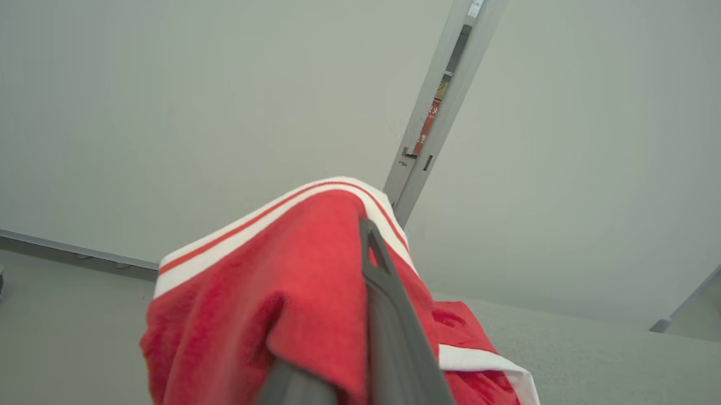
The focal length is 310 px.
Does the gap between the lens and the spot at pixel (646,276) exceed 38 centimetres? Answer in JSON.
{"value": true}
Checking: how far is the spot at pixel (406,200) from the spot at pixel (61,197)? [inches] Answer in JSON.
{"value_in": 30.2}
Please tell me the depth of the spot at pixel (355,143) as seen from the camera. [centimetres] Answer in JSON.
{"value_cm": 64.3}
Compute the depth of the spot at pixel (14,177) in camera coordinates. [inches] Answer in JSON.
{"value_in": 23.4}
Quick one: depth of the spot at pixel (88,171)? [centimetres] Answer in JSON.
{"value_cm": 60.8}
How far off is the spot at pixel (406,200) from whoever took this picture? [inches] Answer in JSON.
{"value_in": 27.9}
